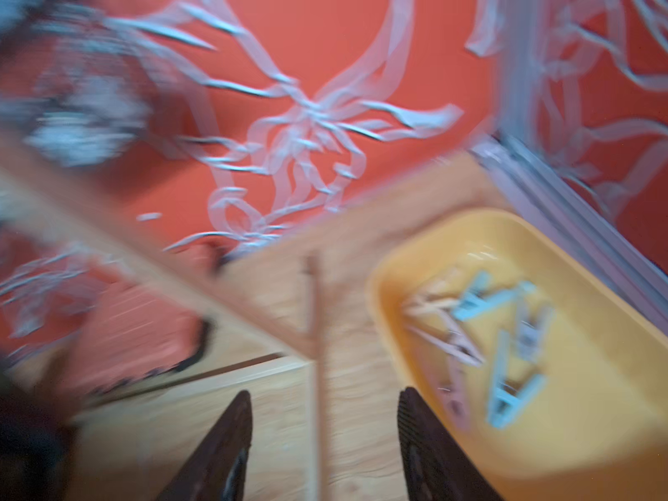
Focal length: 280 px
Question: If you want to line up with the yellow tub at (x=586, y=433), is it a left or a right move?
Answer: right

Question: What distance along the pointing axis separates the jaws from the yellow tub at (x=586, y=433)? I need it in centimeters.
Answer: 7.3 cm

Question: Figure out if the end effector must move up or down in its own image frame to point at the yellow tub at (x=586, y=433).
Answer: down

